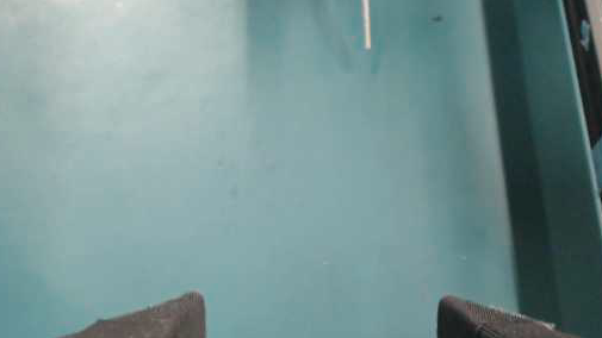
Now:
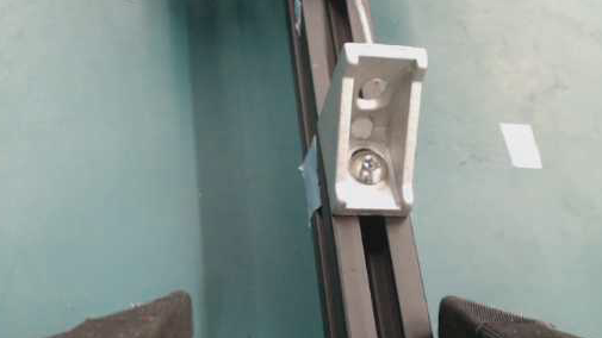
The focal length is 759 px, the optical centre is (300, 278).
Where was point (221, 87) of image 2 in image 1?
[513, 88]
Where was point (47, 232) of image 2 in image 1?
[397, 206]
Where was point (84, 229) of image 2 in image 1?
[423, 203]
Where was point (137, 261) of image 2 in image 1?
[463, 226]
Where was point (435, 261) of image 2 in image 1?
out of view
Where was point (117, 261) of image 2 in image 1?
[449, 226]
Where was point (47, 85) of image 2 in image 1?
[383, 94]
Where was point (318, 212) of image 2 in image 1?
out of view
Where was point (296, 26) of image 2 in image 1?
[581, 41]
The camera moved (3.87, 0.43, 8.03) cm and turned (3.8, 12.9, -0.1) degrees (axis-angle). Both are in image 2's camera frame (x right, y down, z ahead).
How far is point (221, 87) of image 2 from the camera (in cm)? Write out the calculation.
In image 1: (513, 88)
Lens distortion: small
With the camera's turn undone = (513, 88) rotated by (-3.8, -12.9, 0.1) degrees = (335, 147)
Shift in x = 335 - 221 = 114 px
Pixels from centre = 335 - 300 = 35 px
Depth = (focal length × move right - pixels from centre × move ahead) / shift = (759 × 3.87 - 35 × 8.03) / 114 = (2937.33 - 281.05) / 114 = 2656.28 / 114 = 23.3 cm
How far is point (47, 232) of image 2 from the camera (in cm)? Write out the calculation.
In image 1: (397, 206)
Lens distortion: small
With the camera's turn undone = (397, 206) rotated by (-3.8, -12.9, 0.1) degrees = (225, 257)
Shift in x = 225 - 47 = 178 px
Pixels from centre = 225 - 300 = -75 px
Depth = (focal length × move right - pixels from centre × move ahead) / shift = (759 × 3.87 - (-75) × 8.03) / 178 = (2937.33 - (-602.25)) / 178 = 3539.58 / 178 = 19.9 cm
